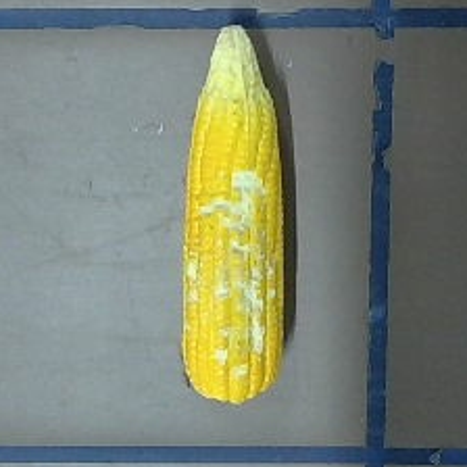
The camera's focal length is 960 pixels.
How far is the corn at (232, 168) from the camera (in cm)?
47.9
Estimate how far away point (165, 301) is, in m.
0.52
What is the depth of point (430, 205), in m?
0.50
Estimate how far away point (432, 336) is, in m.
0.52
